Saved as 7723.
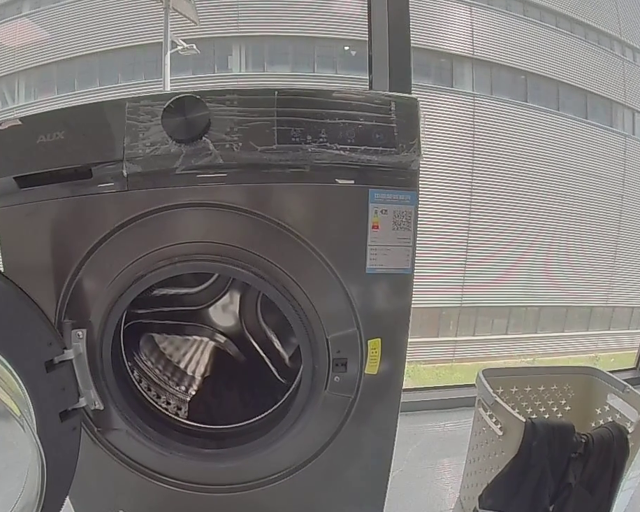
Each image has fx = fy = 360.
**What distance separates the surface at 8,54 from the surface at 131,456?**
53.6 inches.

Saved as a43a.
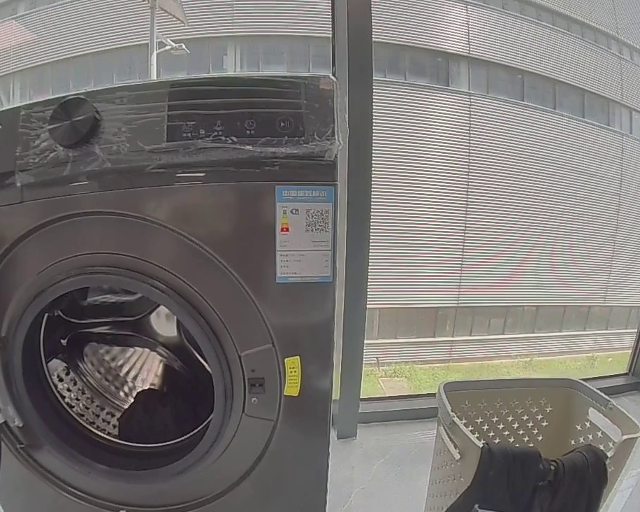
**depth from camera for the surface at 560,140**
45.8 inches.

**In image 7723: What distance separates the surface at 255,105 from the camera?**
17.6 inches.

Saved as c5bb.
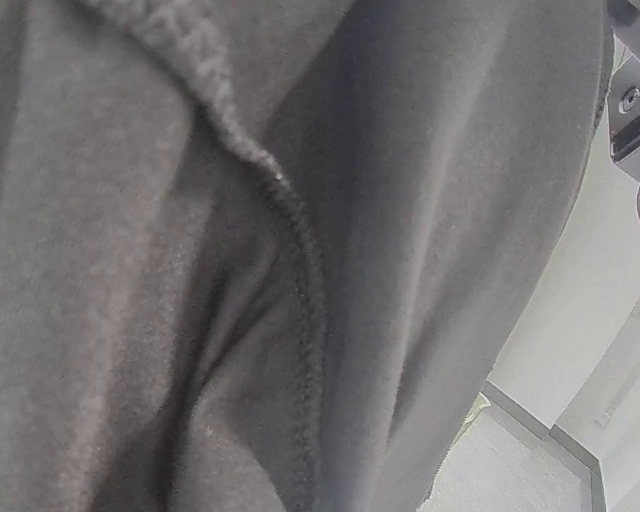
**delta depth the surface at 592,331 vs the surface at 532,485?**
23.3 inches.

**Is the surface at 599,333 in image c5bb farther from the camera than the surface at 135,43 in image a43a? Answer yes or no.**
Yes.

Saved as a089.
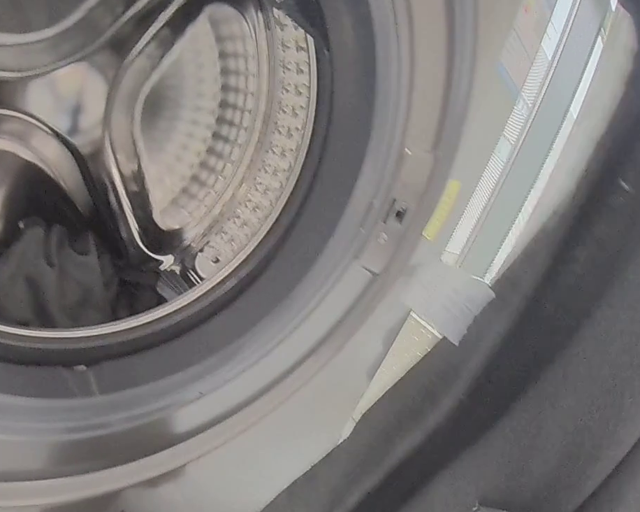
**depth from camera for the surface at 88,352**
8.9 inches.

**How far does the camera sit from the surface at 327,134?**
10.2 inches.

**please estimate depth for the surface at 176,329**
10.4 inches.

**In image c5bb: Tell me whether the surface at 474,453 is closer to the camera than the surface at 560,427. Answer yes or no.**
Yes.

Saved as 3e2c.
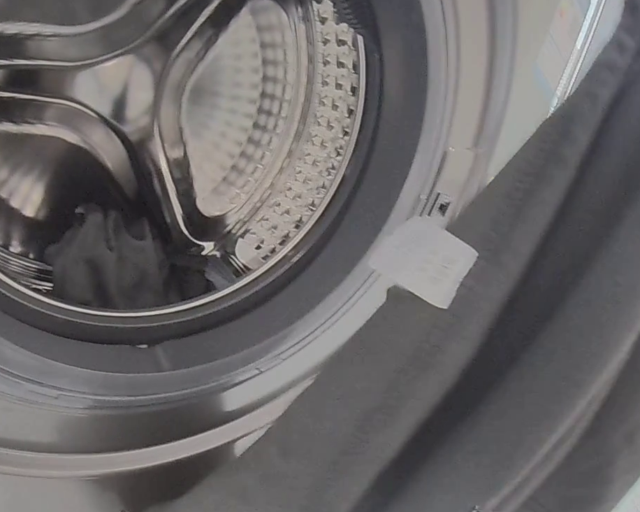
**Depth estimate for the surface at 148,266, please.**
12.8 inches.

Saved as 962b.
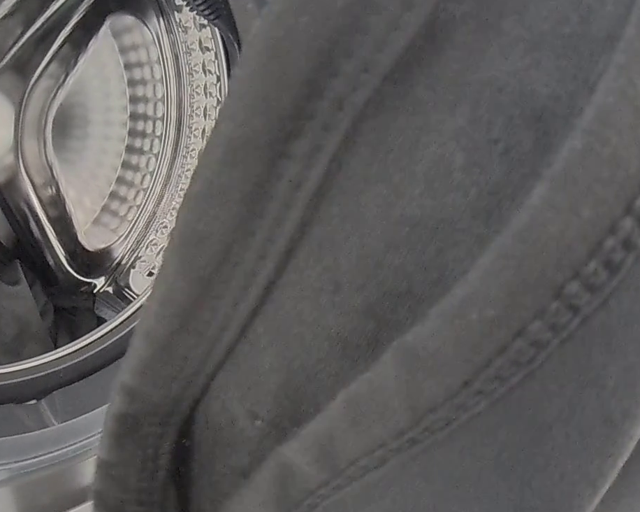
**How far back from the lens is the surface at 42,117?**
12.6 inches.

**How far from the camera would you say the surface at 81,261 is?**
16.7 inches.

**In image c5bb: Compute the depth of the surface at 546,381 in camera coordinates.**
76.8 inches.

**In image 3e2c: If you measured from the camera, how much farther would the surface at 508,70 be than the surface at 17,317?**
3.3 inches.

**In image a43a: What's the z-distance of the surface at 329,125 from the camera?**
16.0 inches.

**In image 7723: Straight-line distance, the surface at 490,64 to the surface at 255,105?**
41.3 inches.

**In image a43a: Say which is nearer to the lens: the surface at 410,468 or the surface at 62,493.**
The surface at 62,493.

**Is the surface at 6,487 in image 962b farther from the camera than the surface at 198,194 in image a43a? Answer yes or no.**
No.

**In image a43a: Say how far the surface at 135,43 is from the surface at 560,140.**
54.8 inches.

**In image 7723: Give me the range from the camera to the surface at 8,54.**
36.8 inches.

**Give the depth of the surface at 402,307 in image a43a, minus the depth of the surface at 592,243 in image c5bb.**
-29.3 inches.

